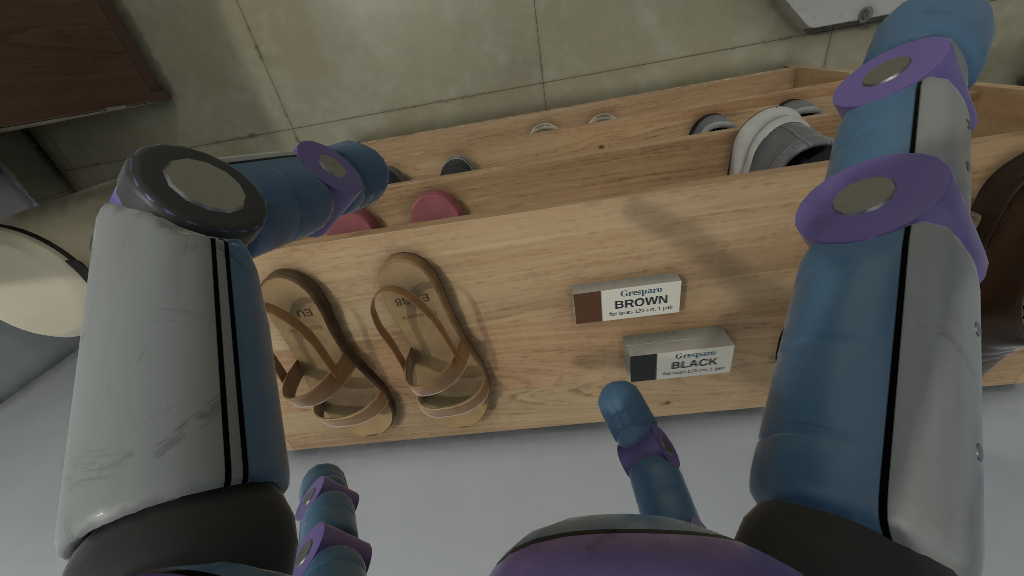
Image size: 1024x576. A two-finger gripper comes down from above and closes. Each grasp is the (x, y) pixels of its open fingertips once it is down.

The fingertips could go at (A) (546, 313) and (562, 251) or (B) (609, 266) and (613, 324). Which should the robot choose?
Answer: B

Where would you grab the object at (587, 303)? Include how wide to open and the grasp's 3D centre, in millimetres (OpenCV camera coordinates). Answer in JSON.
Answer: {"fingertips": [[621, 320], [629, 268]], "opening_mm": 66, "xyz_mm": [122, 8, 425]}

